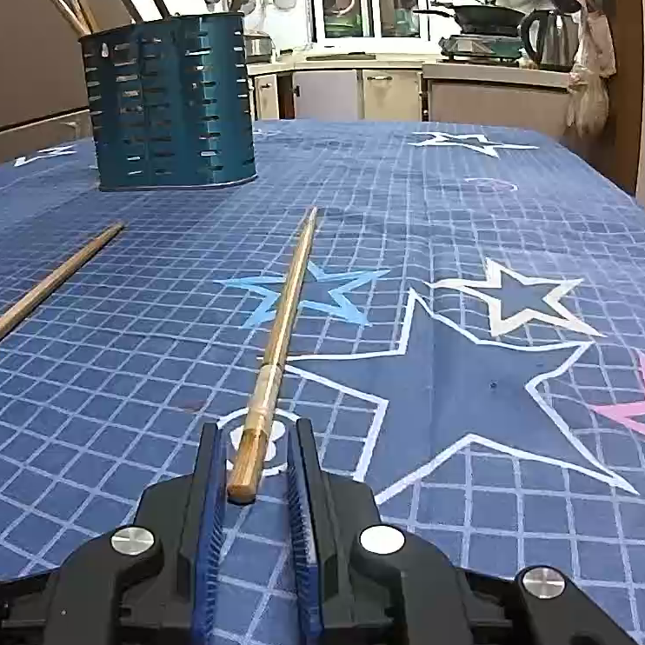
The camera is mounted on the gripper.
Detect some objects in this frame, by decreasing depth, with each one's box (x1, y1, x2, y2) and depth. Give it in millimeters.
gas stove: [439, 33, 523, 66]; 1747 mm
electric kettle: [520, 10, 579, 71]; 1352 mm
teal plastic utensil basket: [81, 13, 256, 190]; 401 mm
wooden chopstick: [227, 207, 318, 505]; 123 mm

